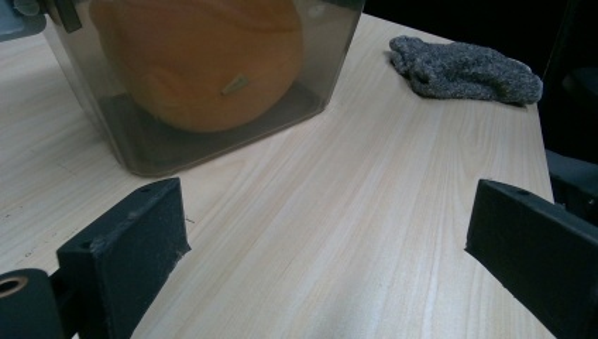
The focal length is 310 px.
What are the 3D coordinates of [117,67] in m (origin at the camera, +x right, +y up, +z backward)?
(-0.088, 0.050, -0.148)

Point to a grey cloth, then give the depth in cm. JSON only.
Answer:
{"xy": [466, 69], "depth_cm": 38.0}

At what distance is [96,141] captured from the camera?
230 mm

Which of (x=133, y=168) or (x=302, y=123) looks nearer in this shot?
(x=133, y=168)

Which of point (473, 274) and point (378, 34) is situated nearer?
point (473, 274)

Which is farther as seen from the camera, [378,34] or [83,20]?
[378,34]

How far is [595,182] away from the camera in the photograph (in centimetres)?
124.4

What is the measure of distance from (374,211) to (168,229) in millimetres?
164

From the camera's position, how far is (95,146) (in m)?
0.227

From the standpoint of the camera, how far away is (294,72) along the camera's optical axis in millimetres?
226

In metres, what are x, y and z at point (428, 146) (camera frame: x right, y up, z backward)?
(0.122, 0.021, -0.285)

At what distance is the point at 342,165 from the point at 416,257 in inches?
3.51

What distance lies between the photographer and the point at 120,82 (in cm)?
15.5

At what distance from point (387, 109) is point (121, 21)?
0.840 ft

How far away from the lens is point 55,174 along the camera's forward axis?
0.203 metres

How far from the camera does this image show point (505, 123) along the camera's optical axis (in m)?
0.337

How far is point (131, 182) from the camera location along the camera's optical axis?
0.207m
